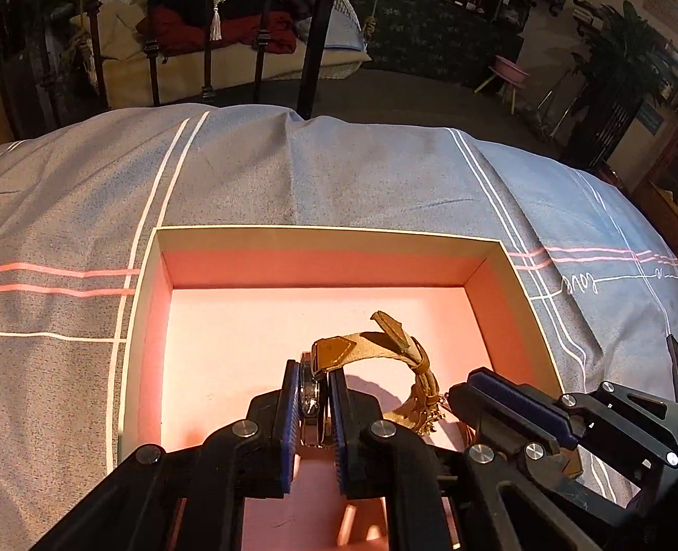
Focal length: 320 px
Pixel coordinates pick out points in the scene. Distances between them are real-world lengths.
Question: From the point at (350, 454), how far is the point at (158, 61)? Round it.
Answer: Roughly 46 inches.

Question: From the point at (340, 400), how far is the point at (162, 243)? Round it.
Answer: Roughly 4 inches.

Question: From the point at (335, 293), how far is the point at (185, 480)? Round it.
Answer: Roughly 5 inches.

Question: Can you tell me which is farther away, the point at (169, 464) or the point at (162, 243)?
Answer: The more distant is the point at (162, 243).

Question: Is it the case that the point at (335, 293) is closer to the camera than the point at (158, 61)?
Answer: Yes

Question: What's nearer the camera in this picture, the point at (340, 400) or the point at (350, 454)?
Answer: I'd say the point at (350, 454).

